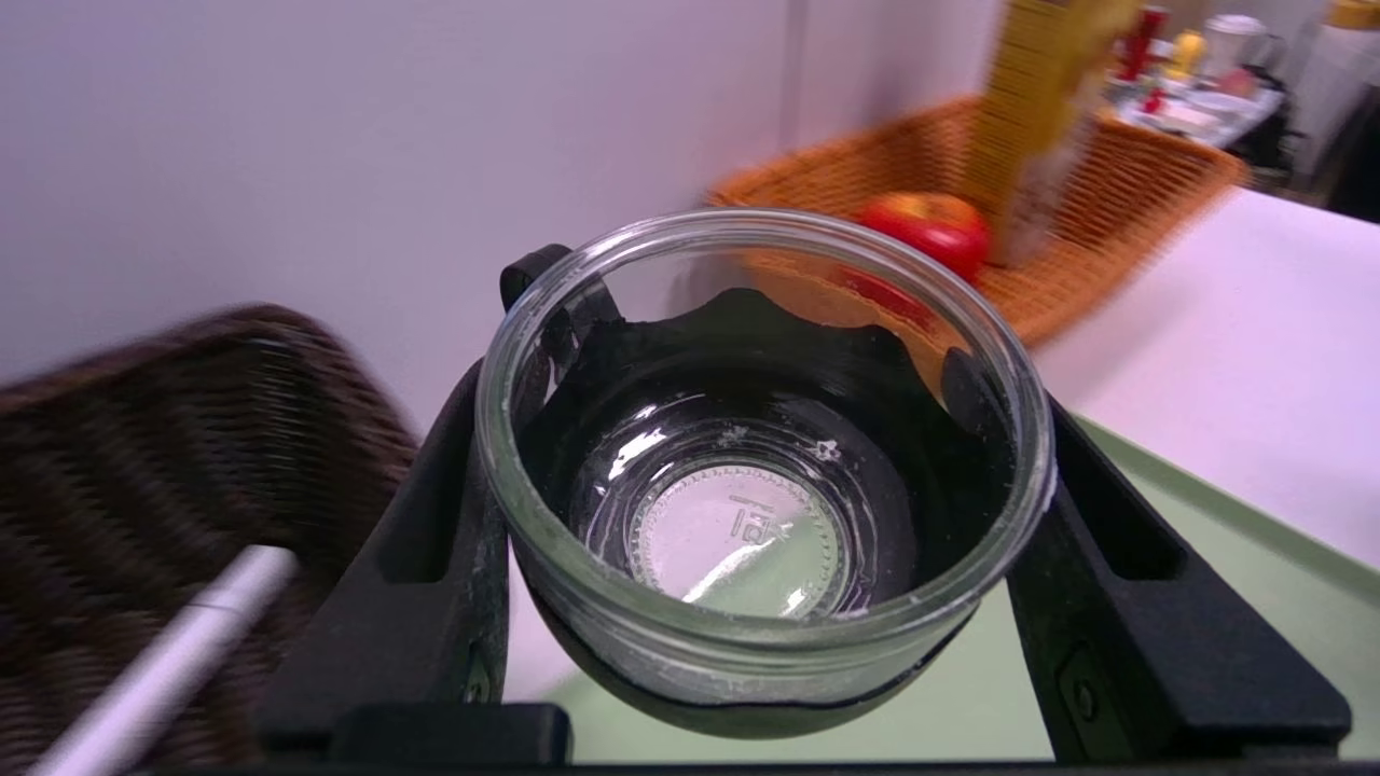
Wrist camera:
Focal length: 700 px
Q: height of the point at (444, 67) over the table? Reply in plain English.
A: Its height is 16.9 cm.
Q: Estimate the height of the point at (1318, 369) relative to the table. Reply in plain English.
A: Its height is 0.0 cm.
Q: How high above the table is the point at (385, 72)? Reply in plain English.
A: It's 17.3 cm up.
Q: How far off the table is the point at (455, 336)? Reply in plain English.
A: It's 4.5 cm up.
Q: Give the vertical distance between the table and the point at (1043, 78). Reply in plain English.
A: Its height is 12.7 cm.
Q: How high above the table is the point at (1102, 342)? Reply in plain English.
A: Its height is 0.0 cm.
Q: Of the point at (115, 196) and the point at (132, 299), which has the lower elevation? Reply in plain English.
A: It's the point at (132, 299).
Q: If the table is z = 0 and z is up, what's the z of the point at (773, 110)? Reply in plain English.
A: Its height is 10.0 cm.
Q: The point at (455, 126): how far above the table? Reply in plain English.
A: Its height is 14.5 cm.
